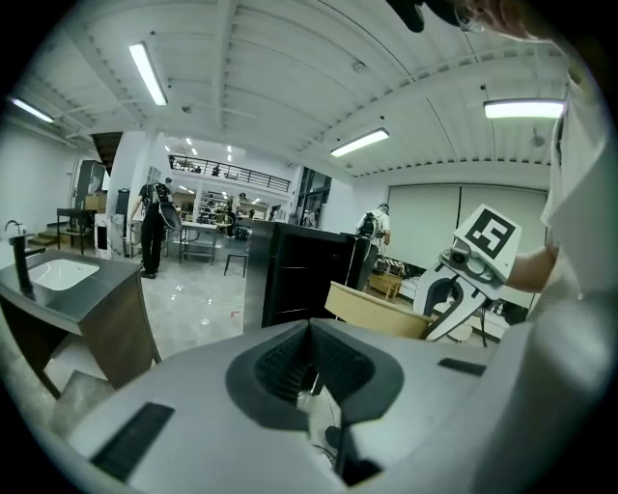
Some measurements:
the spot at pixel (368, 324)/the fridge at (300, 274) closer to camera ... the spot at pixel (368, 324)
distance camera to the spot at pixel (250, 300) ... 62.5 centimetres
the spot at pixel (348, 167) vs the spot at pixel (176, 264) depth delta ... 153.6 centimetres
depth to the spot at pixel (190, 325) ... 106.3 centimetres
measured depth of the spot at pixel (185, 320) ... 109.3 centimetres
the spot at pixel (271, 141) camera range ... 292.5 centimetres
